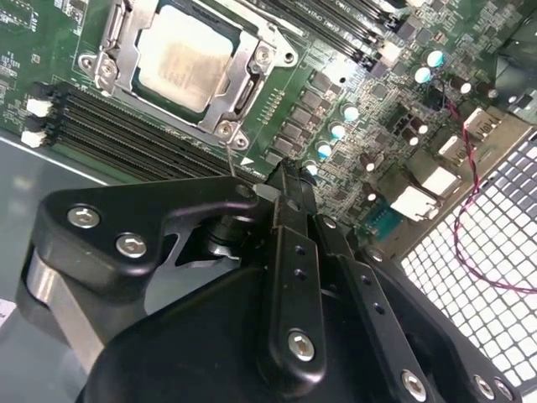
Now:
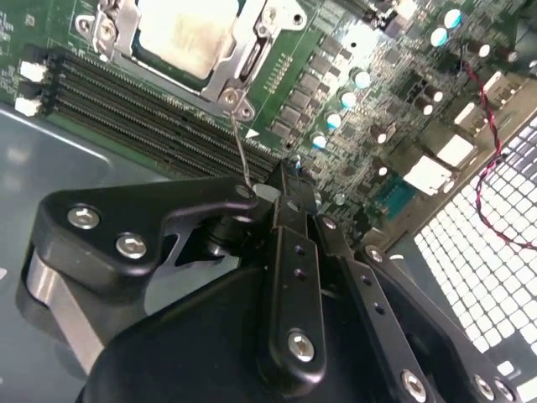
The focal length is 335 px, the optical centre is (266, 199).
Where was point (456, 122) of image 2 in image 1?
[441, 152]
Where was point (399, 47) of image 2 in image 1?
[386, 82]
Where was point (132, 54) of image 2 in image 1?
[132, 90]
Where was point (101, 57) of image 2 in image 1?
[102, 92]
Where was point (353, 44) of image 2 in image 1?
[342, 80]
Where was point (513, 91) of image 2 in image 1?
[493, 125]
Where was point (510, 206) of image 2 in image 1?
[488, 238]
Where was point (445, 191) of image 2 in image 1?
[430, 217]
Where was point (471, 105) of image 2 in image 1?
[454, 138]
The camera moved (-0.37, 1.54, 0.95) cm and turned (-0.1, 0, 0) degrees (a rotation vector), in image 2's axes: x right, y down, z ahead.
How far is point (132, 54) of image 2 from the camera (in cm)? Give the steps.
In image 1: (132, 90)
Lens distortion: small
Corrected for the turn = (132, 90) rotated by (0.1, 0, 0) degrees = (132, 89)
Shift in y = 89 - 54 = 35 px
Pixels from centre = 89 - 199 = -110 px
Depth = (focal length · move down - pixels from centre · move ahead) / shift = (335 · 1.54 - (-110) · 0.95) / 35 = (515.9 - (-104.5)) / 35 = 620.4 / 35 = 17.7 cm
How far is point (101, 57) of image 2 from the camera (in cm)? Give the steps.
In image 1: (102, 92)
Lens distortion: small
Corrected for the turn = (102, 92) rotated by (0.1, 0, 0) degrees = (102, 91)
Shift in y = 91 - 57 = 34 px
Pixels from centre = 91 - 199 = -108 px
Depth = (focal length · move down - pixels from centre · move ahead) / shift = (335 · 1.54 - (-108) · 0.95) / 34 = (515.9 - (-102.6)) / 34 = 618.5 / 34 = 18.2 cm
